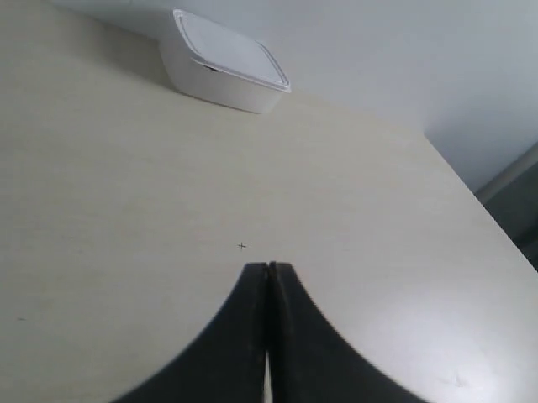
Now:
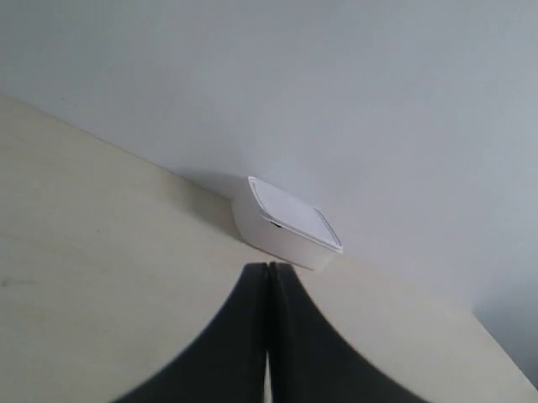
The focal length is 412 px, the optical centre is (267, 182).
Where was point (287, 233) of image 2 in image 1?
[226, 77]
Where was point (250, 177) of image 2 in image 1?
[175, 11]
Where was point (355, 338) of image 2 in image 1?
[304, 179]
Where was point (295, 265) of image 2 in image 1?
[237, 111]
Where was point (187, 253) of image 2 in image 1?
[105, 113]
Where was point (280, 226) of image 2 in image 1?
[216, 70]
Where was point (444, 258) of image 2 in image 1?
[399, 84]
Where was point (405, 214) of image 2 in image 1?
[360, 40]
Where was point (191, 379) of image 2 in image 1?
on the gripper
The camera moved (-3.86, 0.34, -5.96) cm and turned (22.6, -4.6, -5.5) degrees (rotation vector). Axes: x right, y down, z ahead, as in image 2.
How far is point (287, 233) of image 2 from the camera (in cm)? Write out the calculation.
Same point in image 1: (226, 77)
Lens distortion: small
Corrected for the turn = (226, 77) rotated by (-22.6, 4.6, 5.5) degrees = (262, 240)
Parallax in x = 262 − 287 = -25 px
Pixels from centre = 262 − 267 = -5 px
Depth = (focal length × move right − pixels from centre × move ahead) / parallax = (412 × (-3.86) − (-5) × (-5.96)) / (-25) = (-1590.32 − 29.8) / (-25) = -1620.12 / (-25) = 64.8 cm
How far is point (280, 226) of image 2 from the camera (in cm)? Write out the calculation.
Same point in image 1: (216, 70)
Lens distortion: small
Corrected for the turn = (216, 70) rotated by (-22.6, 4.6, 5.5) degrees = (254, 233)
Parallax in x = 254 − 280 = -26 px
Pixels from centre = 254 − 267 = -13 px
Depth = (focal length × move right − pixels from centre × move ahead) / parallax = (412 × (-3.86) − (-13) × (-5.96)) / (-26) = (-1590.32 − 77.48) / (-26) = -1667.8 / (-26) = 64.1 cm
